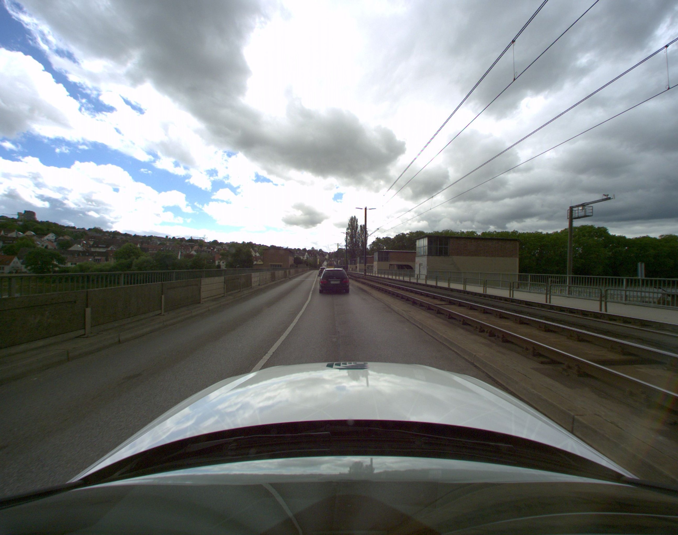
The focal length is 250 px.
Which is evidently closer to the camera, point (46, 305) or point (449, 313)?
point (46, 305)

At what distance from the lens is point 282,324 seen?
684 cm

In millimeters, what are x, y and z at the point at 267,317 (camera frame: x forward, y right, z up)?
(7866, -2347, -1584)

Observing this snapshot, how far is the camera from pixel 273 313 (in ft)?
28.1

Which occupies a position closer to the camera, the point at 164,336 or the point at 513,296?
the point at 164,336

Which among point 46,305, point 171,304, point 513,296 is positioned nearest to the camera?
point 46,305

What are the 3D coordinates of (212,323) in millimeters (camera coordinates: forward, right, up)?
(7179, -3709, -1602)

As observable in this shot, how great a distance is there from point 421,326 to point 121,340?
655cm

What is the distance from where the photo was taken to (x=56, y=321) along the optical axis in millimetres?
4488

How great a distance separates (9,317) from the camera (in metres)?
3.85

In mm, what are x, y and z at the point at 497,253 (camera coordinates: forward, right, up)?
(32252, 19490, 1578)

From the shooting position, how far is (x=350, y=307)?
9586 mm

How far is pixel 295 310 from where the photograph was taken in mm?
8926

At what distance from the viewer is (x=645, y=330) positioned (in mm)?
5562

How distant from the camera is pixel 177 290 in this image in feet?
25.9

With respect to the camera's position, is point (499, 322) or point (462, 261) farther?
point (462, 261)

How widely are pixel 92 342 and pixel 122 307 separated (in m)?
1.37

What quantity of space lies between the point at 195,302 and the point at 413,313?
24.3ft

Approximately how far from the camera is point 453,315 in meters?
7.06

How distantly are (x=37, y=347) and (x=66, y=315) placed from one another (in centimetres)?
60

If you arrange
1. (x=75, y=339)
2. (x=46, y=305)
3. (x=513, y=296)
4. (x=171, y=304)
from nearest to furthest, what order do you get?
1. (x=46, y=305)
2. (x=75, y=339)
3. (x=171, y=304)
4. (x=513, y=296)

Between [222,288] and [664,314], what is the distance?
1655 centimetres

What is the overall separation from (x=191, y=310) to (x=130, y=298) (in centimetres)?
205
